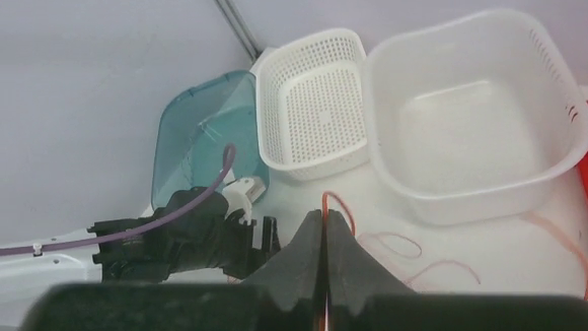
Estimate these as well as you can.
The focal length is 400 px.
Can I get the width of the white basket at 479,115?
Roughly 11.5 inches.
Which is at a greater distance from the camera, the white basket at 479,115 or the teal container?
The teal container.
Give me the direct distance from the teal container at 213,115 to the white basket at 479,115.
Roughly 24.3 inches.
